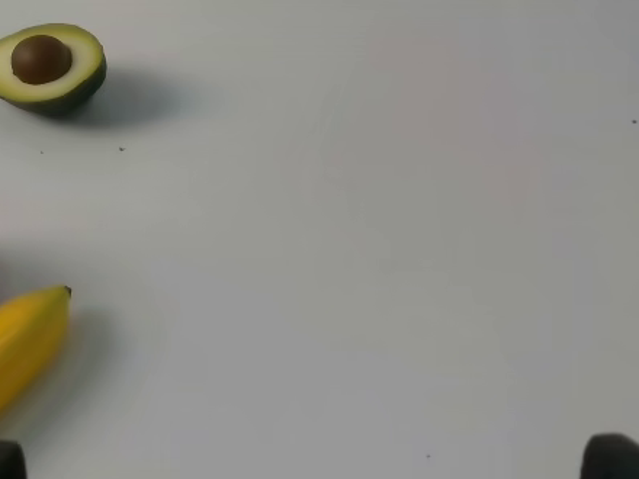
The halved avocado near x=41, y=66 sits 54 cm from the camera.
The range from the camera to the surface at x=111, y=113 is 56 cm.
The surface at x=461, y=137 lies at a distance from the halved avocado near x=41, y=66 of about 26 cm.
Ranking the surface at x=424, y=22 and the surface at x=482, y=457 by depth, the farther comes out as the surface at x=424, y=22.
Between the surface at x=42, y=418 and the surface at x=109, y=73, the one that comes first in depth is the surface at x=42, y=418.
